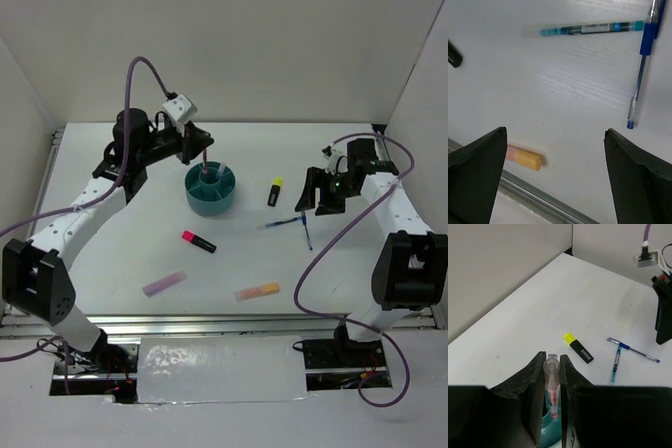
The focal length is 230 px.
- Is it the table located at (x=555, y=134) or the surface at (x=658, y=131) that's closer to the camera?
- That's the surface at (x=658, y=131).
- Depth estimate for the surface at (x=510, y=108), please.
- That's 34.5 cm.
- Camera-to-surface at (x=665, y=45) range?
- Roughly 20.6 cm.
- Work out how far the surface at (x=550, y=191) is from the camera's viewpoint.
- Roughly 38.1 cm from the viewpoint.
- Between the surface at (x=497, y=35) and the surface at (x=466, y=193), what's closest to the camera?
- The closer one is the surface at (x=466, y=193).
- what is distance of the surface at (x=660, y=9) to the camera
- The camera is 19.4 cm from the surface at (x=660, y=9).
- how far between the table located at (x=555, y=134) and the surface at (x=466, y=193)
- I get 23.2 cm.
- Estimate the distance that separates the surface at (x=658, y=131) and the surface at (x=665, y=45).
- The distance is about 9.2 cm.
